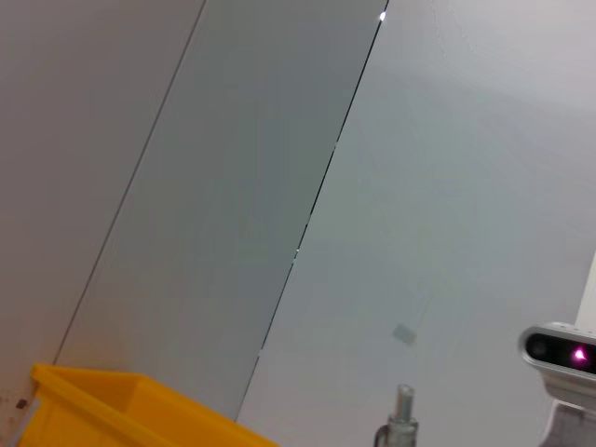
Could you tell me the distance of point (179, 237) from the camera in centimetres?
61.8

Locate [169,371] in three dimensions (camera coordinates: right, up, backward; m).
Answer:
(-0.143, -0.170, -0.670)

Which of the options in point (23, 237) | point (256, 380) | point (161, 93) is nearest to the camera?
point (23, 237)

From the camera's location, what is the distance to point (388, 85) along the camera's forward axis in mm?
911

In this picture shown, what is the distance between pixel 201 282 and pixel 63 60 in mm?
317

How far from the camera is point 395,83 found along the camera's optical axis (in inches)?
35.76

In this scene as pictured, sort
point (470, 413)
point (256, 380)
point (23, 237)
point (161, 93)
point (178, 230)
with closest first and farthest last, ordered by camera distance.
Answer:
point (23, 237)
point (161, 93)
point (178, 230)
point (470, 413)
point (256, 380)

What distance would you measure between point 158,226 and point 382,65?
514 mm

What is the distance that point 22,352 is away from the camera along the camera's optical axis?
1.554 ft

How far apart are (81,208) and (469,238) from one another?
540mm

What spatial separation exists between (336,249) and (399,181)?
142 mm

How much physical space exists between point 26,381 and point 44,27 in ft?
0.94

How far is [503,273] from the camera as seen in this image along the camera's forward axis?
2.574 ft

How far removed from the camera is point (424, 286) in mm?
814

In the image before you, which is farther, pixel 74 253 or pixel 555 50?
pixel 555 50

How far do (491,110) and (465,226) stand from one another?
0.596 ft

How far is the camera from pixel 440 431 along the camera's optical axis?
761mm

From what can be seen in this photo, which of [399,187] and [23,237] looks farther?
[399,187]

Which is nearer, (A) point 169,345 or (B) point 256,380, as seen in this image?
(A) point 169,345

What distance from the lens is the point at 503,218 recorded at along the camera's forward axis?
0.80 meters

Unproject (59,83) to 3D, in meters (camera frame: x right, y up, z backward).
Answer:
(-0.178, 0.110, -0.439)

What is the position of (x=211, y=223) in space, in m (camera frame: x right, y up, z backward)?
(-0.094, 0.003, -0.665)

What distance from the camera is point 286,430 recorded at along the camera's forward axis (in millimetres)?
826
